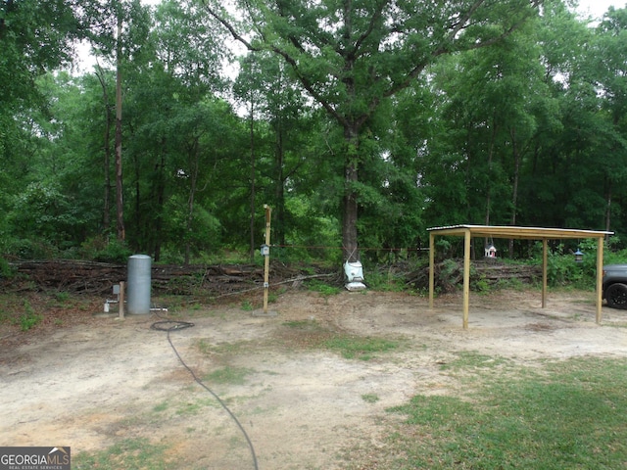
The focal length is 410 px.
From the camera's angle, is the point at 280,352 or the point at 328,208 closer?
the point at 280,352

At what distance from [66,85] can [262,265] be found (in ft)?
61.6

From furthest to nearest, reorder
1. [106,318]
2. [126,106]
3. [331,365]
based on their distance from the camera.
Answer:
1. [126,106]
2. [106,318]
3. [331,365]

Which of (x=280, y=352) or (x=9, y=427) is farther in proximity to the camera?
(x=280, y=352)

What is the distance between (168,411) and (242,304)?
624 cm

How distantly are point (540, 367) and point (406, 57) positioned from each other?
9583 millimetres

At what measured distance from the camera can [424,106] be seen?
17.0m

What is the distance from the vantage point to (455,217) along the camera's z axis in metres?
17.3

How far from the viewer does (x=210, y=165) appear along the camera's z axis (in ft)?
56.3

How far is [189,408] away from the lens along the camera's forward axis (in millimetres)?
3840

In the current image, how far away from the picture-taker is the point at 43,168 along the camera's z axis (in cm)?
1900

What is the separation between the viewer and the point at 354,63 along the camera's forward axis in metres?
12.7

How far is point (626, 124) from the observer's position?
58.9ft

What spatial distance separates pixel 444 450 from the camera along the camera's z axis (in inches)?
118

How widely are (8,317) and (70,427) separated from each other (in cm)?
592

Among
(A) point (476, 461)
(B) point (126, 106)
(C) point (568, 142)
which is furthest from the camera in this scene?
(C) point (568, 142)

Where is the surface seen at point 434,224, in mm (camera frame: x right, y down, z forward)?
(5166, -439, 17531)

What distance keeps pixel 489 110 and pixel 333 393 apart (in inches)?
609

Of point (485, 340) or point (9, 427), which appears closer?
point (9, 427)

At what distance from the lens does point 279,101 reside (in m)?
15.9

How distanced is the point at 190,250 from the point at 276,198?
4.09 m

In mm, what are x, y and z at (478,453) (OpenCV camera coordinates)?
(1179, 1564, 2934)

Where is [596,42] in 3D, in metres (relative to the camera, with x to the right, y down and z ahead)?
(11.66, -7.94, 16.94)
